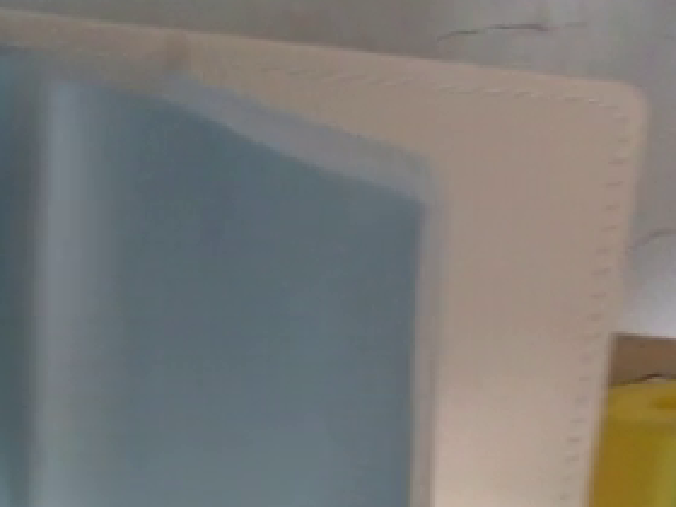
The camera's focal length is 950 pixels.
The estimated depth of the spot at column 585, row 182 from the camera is 12.4cm.
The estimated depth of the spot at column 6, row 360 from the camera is 10.7cm.
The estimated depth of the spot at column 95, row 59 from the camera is 10.3cm.
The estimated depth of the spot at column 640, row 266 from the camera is 20.7cm.
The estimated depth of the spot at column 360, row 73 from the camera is 11.2cm.
